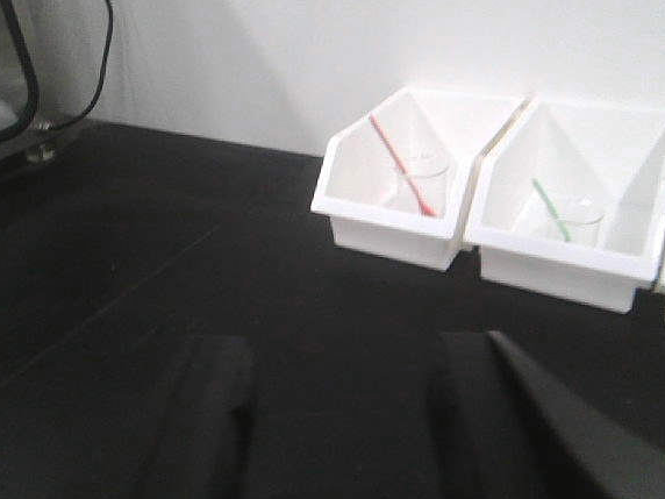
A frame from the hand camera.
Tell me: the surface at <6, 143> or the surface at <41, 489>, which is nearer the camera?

the surface at <41, 489>

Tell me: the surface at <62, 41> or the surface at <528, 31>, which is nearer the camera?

the surface at <528, 31>

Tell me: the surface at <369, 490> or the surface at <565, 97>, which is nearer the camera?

the surface at <369, 490>

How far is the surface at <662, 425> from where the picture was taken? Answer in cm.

39.1 cm

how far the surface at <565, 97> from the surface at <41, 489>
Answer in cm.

59.4 cm

